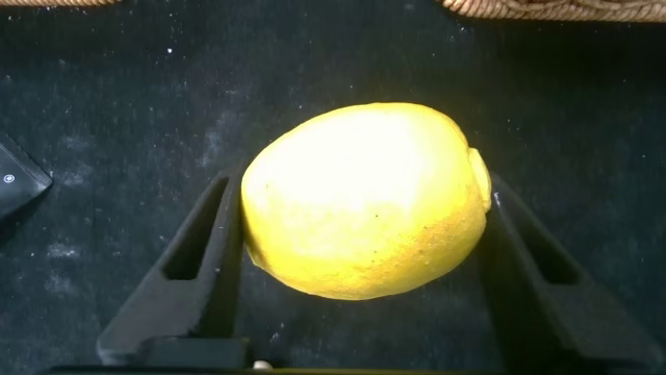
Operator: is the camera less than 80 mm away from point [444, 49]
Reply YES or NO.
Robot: NO
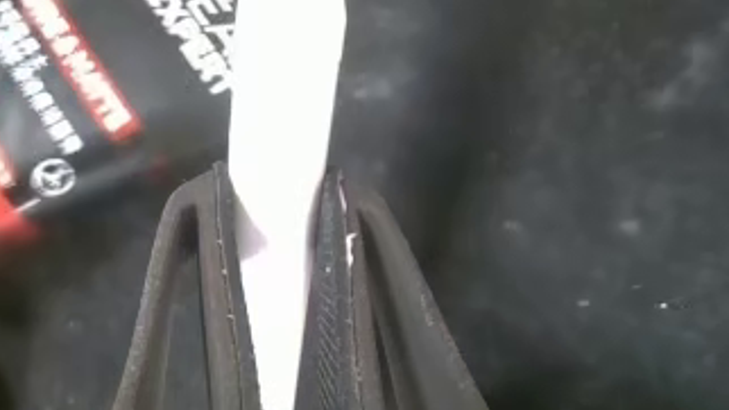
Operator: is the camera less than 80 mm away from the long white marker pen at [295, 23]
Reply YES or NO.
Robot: NO
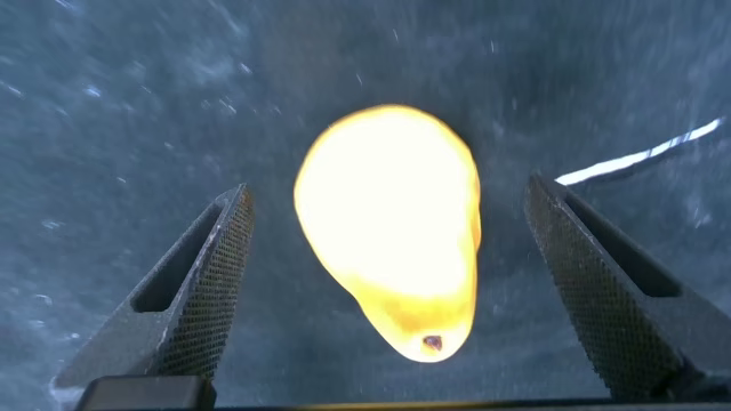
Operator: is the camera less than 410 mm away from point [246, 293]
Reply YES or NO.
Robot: YES
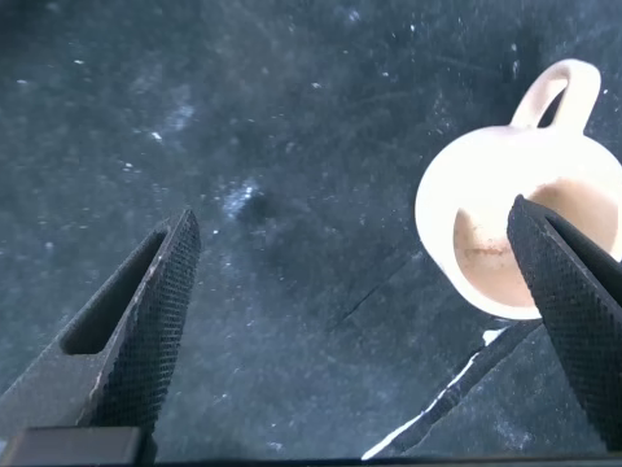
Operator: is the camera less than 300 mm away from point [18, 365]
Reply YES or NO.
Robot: YES
